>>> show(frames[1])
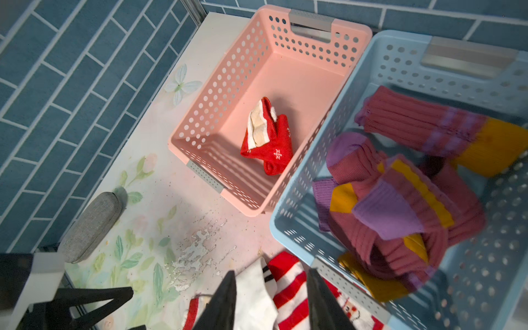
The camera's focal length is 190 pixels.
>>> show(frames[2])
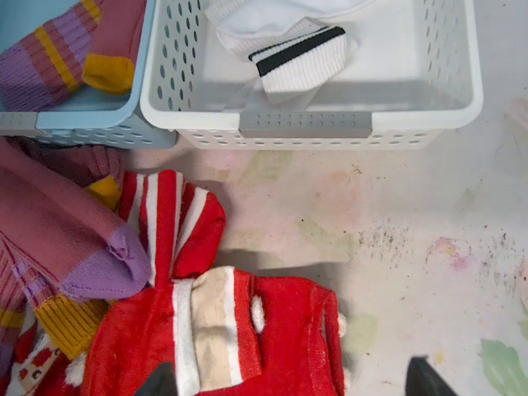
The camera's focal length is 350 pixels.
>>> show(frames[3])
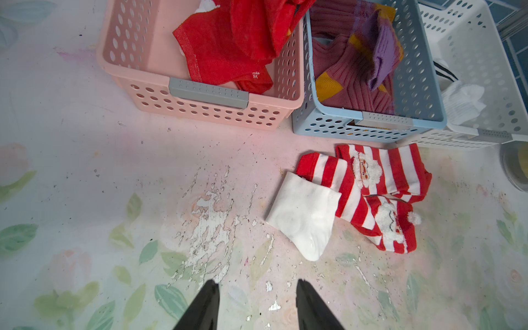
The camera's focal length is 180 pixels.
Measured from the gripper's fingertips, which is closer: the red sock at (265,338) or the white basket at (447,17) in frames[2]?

red sock

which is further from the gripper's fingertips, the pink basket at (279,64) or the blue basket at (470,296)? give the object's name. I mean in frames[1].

pink basket

